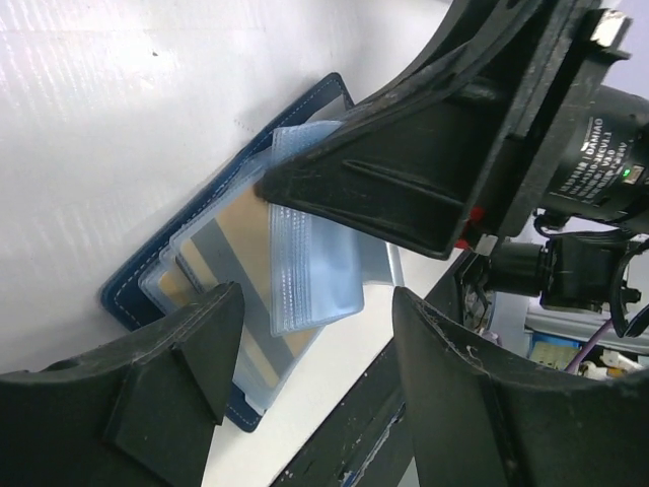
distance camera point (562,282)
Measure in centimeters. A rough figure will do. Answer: Roughly 40 cm
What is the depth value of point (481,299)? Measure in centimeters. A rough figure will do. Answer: Roughly 47 cm
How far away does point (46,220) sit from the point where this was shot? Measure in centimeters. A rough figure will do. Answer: Roughly 12 cm
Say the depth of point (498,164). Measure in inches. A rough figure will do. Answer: Roughly 6 in
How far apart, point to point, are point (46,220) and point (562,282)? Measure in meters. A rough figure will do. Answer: Roughly 0.43 m
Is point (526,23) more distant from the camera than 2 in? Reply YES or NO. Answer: YES
